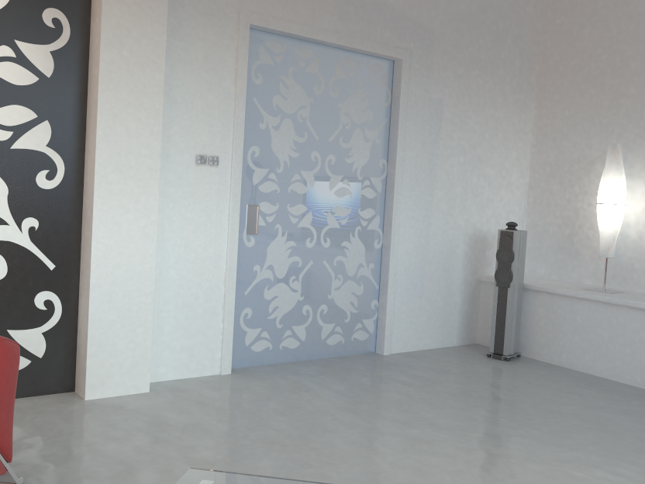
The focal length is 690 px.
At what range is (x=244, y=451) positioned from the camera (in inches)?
137

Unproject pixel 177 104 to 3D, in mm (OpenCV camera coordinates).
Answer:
(-953, -908, 4551)

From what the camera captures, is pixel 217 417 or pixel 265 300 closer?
pixel 217 417

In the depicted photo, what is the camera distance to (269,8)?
4882mm

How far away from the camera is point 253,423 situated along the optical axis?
12.8 ft

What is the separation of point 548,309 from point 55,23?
435cm

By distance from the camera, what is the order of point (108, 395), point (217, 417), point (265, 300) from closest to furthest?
point (217, 417), point (108, 395), point (265, 300)

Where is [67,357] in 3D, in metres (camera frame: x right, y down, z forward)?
(-1.56, 0.71, 4.29)

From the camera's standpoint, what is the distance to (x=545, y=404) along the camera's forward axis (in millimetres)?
4597

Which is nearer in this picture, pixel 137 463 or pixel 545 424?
pixel 137 463

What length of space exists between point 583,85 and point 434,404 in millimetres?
3500

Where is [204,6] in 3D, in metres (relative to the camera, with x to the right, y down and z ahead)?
(-0.79, -1.57, 4.60)

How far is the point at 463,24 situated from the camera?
6023mm

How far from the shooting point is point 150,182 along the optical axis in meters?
4.28

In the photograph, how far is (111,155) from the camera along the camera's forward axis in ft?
13.5

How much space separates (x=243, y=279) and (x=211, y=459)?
187 cm

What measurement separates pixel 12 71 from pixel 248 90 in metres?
1.59

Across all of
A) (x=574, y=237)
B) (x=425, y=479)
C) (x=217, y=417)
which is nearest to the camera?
(x=425, y=479)

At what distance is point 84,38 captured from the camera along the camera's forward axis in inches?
164

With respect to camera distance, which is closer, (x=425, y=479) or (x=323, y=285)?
(x=425, y=479)

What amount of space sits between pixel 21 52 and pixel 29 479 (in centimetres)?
236

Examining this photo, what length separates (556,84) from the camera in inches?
256

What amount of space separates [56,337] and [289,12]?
2.74 meters
